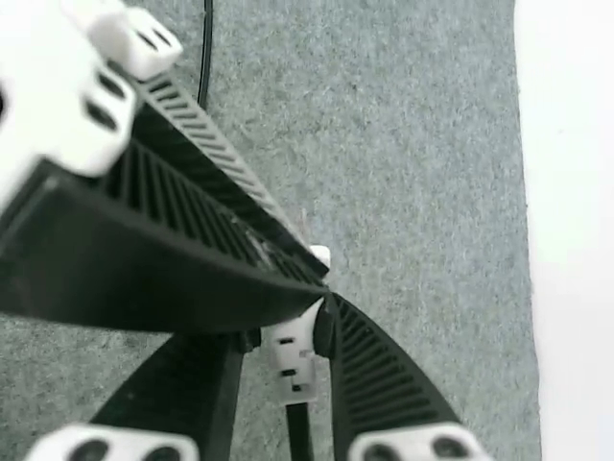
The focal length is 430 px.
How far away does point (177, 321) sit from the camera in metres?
0.07

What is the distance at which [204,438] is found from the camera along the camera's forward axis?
77 millimetres

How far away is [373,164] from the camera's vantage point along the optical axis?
368 mm

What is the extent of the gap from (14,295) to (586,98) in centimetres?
49.2

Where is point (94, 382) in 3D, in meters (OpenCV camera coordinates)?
(-0.130, 0.089, 0.254)

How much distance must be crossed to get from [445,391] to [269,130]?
0.948 feet

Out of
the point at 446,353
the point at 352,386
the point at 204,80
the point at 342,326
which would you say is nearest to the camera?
the point at 352,386

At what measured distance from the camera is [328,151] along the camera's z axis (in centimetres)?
34.3

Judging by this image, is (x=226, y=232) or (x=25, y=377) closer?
(x=226, y=232)

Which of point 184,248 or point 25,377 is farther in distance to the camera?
point 25,377

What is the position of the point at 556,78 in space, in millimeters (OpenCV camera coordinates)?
(246, -156, 443)

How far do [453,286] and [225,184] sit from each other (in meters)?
0.35

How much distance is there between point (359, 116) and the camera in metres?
0.36

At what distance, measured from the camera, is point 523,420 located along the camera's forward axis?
471mm

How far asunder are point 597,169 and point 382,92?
224mm

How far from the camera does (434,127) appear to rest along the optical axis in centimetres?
40.7

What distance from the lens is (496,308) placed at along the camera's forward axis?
0.45 meters
